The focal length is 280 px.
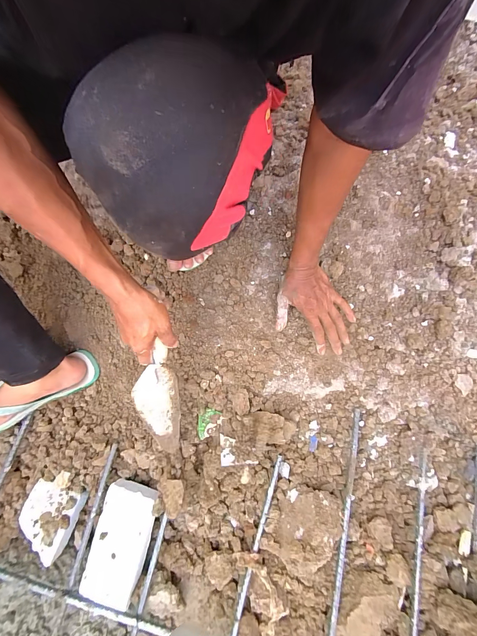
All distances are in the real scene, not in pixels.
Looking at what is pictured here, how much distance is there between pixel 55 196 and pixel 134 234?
16.1 centimetres

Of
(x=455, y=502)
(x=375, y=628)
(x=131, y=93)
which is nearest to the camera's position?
(x=131, y=93)

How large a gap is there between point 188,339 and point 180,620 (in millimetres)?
492

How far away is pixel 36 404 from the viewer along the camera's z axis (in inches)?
22.33

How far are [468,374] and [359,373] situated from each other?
18.2 centimetres

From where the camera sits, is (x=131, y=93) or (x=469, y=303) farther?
(x=469, y=303)

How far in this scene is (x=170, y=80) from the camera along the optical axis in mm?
155

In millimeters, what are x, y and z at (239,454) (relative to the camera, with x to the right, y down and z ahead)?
(2, 226, 467)

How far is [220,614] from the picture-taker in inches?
19.40

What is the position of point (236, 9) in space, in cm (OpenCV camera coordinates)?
(-0.1, -21.0, 19.2)

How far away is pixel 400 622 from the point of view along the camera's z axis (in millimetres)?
489

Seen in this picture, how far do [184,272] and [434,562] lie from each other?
707 mm

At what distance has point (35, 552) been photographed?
1.739 feet

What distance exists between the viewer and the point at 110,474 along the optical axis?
22.53 inches

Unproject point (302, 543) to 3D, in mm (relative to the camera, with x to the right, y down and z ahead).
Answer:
(107, 376, 472)

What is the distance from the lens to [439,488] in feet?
1.94

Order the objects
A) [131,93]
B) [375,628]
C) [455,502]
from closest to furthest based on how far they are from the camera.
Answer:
[131,93] → [375,628] → [455,502]

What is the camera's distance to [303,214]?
17.48 inches

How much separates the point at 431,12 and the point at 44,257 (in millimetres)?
684

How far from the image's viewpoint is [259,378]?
551 millimetres

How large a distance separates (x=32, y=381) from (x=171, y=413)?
27.2 cm

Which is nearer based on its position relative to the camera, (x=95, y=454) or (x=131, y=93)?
(x=131, y=93)
